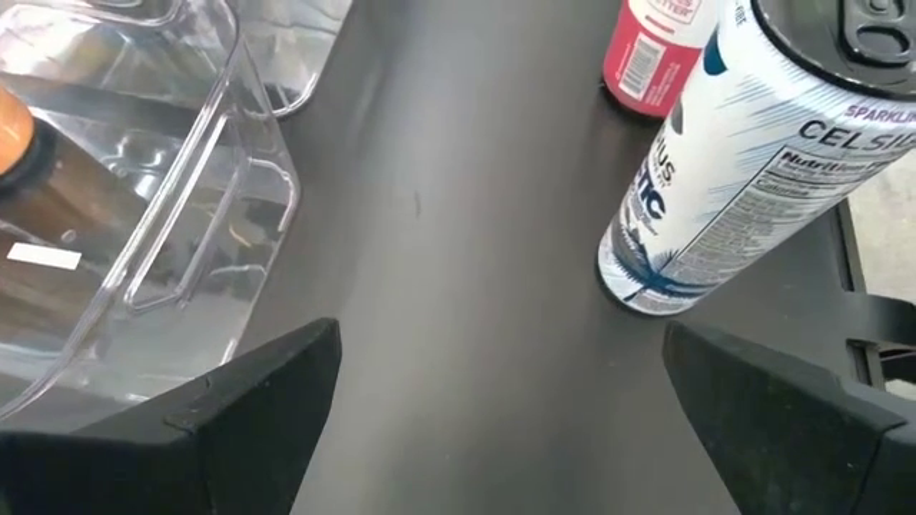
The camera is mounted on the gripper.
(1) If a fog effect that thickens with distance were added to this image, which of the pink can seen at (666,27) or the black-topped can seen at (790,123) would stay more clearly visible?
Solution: the black-topped can
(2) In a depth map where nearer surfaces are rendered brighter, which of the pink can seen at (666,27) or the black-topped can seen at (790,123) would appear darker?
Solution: the pink can
